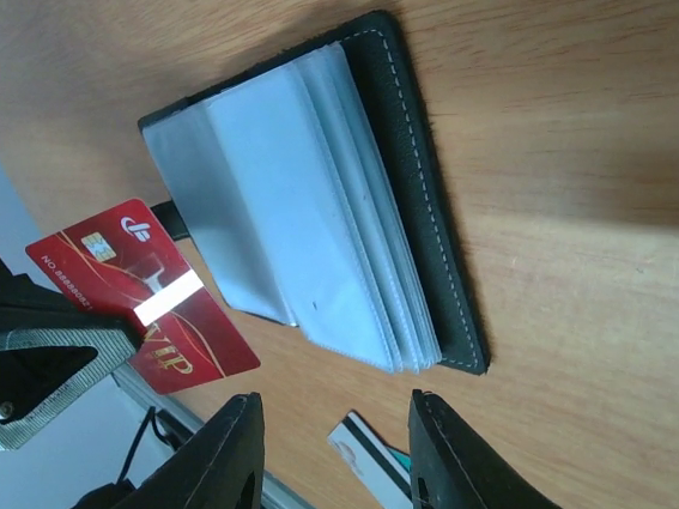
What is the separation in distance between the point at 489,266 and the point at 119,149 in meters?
0.224

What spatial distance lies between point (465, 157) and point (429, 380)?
88mm

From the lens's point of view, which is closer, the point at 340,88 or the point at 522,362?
the point at 340,88

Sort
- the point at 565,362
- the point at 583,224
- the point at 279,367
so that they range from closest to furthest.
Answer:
the point at 583,224, the point at 565,362, the point at 279,367

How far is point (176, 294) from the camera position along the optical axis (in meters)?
0.176

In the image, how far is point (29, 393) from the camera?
0.198m

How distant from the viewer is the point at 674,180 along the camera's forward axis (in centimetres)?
8.6

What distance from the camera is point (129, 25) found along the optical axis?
18.9 centimetres

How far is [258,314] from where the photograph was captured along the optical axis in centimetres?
22.1

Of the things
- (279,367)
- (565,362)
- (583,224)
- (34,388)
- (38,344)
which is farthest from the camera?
(279,367)

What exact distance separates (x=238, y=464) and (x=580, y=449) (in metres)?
0.104

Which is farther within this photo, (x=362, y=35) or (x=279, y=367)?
(x=279, y=367)

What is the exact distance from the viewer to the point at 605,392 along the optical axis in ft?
0.392

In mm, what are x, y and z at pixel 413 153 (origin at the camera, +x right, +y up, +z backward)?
(18, 25, -117)

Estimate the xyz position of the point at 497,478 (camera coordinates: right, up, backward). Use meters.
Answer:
(0.021, -0.029, -0.061)

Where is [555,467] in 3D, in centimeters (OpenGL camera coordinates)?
(6.7, -6.6, -14.7)

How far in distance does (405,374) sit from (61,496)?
774mm

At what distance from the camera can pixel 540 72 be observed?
0.302 feet

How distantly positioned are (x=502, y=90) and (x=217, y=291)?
0.205 m

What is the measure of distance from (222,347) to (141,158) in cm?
12.2

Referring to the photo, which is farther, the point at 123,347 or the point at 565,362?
the point at 123,347

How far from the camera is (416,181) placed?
121mm

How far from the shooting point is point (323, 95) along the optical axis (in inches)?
4.49
